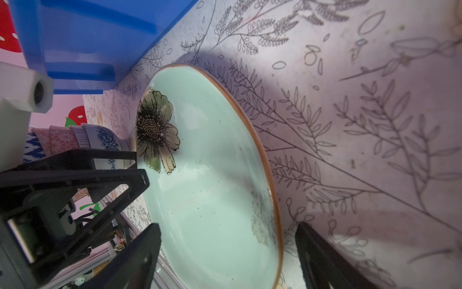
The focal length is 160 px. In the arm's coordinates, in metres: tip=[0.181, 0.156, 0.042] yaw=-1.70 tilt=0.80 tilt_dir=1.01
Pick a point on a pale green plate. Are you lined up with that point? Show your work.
Pale green plate: pixel (212, 203)
Where the gripper would land if lowered straight down: (248, 216)
Offset right in the picture: about -0.041 m
Offset up in the picture: about -0.006 m (as if seen from straight overhead; perspective puts the point's pixel above the landing spot)
Picture right, in the arm's axes = (cos(yaw), sin(yaw)) = (cos(-1.70), sin(-1.70)) = (-0.129, -0.992)
Picture up, in the arm's axes = (-sin(yaw), cos(yaw)) = (0.992, -0.129)
Move = offset right * picture right + offset up * picture up = -0.041 * (-0.129, -0.992) + (-0.006) * (0.992, -0.129) = (-0.001, 0.041) m
Target = tip + move = (0.181, 0.156) + (-0.001, 0.041) = (0.180, 0.197) m
Length of the move = sqrt((-0.001)^2 + 0.041^2) = 0.041 m
Lined up (within 0.02 m)? 0.041 >= 0.02, so no
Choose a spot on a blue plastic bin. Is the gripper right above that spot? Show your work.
Blue plastic bin: pixel (84, 41)
Where the gripper would land if lowered straight down: (248, 216)
Offset right in the picture: about -0.145 m
Offset up in the picture: about 0.125 m
Picture right, in the arm's axes = (cos(yaw), sin(yaw)) = (cos(-1.70), sin(-1.70)) = (-0.129, -0.992)
Picture up, in the arm's axes = (-sin(yaw), cos(yaw)) = (0.992, -0.129)
Move = offset right * picture right + offset up * picture up = -0.145 * (-0.129, -0.992) + 0.125 * (0.992, -0.129) = (0.143, 0.128) m
Target = tip + move = (0.181, 0.156) + (0.143, 0.128) = (0.324, 0.284) m
Length of the move = sqrt(0.143^2 + 0.128^2) = 0.192 m
Lined up (within 0.02 m)? 0.192 >= 0.02, so no
